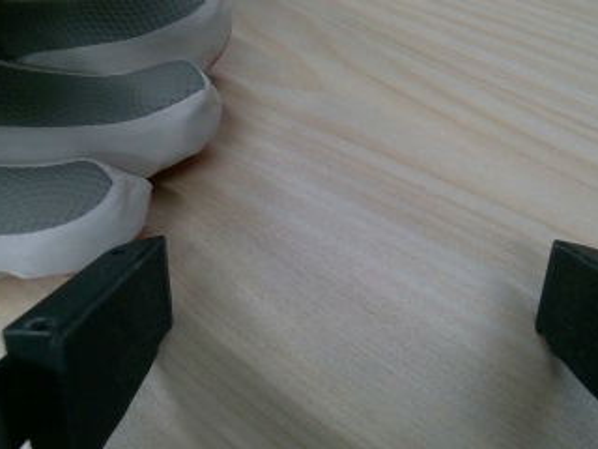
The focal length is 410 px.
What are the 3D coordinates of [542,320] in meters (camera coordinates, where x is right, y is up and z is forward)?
(0.056, -0.022, 0.091)

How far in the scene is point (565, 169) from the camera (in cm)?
11.6

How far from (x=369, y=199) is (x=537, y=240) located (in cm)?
4.6

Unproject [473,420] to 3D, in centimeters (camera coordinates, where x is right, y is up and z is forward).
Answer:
(3.8, -4.3, 8.7)

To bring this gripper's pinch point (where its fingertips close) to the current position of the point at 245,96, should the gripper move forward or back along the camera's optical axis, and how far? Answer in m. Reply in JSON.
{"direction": "forward", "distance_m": 0.021}

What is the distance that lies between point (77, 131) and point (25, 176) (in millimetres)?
15

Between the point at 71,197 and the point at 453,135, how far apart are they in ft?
0.344

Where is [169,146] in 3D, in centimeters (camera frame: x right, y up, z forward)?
(-3.3, 2.0, 10.3)

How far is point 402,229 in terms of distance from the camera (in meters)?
0.109

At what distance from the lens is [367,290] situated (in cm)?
10.2

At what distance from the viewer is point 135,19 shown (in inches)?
4.14

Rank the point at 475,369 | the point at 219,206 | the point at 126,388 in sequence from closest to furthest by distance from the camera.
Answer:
the point at 126,388 < the point at 475,369 < the point at 219,206

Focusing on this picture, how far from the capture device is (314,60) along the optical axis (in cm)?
13.9

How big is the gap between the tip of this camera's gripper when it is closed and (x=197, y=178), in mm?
48

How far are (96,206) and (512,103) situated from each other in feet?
0.409

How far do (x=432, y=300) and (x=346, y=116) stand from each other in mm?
62

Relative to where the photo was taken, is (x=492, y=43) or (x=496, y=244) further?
(x=492, y=43)

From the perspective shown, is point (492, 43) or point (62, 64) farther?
point (492, 43)

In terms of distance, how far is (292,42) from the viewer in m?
0.144

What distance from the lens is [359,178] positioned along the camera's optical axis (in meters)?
0.117

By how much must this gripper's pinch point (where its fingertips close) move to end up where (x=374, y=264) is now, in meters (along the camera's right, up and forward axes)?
(0.007, -0.002, -0.007)

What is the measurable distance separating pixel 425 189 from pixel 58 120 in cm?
9.5

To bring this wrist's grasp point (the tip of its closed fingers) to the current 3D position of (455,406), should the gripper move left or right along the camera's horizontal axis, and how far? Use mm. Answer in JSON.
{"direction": "right", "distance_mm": 22}

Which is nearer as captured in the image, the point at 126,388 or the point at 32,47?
the point at 126,388

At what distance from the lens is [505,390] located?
9.0 centimetres

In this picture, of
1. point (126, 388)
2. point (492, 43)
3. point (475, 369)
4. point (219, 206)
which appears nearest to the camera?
point (126, 388)

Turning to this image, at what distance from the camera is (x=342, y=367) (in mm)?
93
